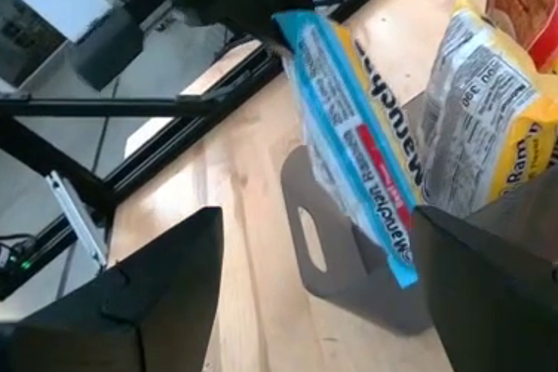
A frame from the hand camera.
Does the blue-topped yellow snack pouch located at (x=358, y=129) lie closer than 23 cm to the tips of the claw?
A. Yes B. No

A

